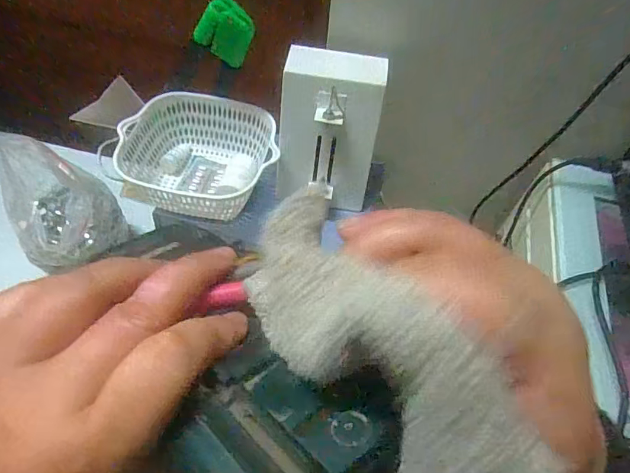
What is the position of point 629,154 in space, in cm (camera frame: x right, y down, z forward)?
(34.9, -9.0, 50.9)

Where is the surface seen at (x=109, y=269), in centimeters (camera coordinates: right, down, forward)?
(-7.4, 1.2, 16.5)

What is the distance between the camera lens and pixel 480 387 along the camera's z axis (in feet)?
0.360

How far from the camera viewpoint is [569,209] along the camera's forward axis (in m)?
0.528

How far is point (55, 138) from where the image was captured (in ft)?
2.510

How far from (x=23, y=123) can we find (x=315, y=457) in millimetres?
788

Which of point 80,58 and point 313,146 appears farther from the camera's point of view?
point 80,58

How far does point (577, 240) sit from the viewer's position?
1.646ft

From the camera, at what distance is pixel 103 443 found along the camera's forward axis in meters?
0.139

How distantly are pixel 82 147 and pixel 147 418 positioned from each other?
772mm

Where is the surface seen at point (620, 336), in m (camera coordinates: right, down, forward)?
(0.435, 0.142, 0.655)

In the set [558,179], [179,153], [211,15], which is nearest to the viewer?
[211,15]

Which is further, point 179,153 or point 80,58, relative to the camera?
point 80,58

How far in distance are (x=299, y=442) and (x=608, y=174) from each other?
0.535m

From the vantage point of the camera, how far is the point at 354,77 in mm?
492

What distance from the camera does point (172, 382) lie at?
0.144 metres

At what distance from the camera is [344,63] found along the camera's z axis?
19.91 inches

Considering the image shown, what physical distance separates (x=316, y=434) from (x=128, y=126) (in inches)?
19.46

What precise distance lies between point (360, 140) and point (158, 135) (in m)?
0.263

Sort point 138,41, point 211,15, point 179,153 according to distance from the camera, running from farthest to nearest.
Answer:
point 138,41 > point 179,153 > point 211,15

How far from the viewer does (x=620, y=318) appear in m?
0.654

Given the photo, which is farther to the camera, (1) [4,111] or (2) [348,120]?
(1) [4,111]

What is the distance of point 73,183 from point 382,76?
0.355 m
